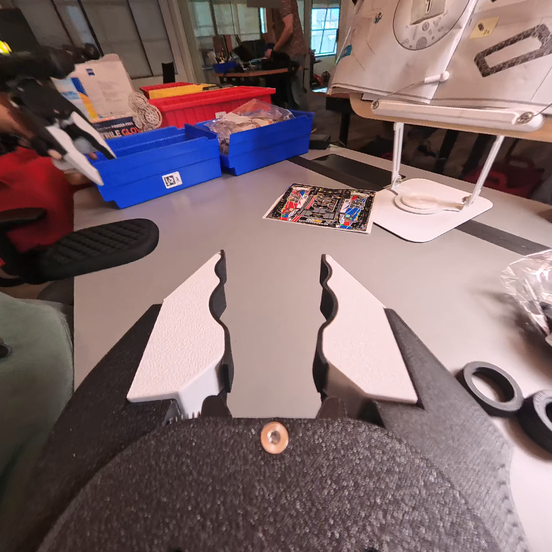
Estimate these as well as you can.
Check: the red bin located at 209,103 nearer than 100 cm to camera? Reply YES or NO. YES.
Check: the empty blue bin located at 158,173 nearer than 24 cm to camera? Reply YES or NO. NO.
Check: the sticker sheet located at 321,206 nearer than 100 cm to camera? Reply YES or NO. YES.
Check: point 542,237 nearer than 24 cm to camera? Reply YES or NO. NO.
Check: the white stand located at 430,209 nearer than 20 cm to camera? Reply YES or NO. NO.
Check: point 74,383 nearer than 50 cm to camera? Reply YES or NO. YES.
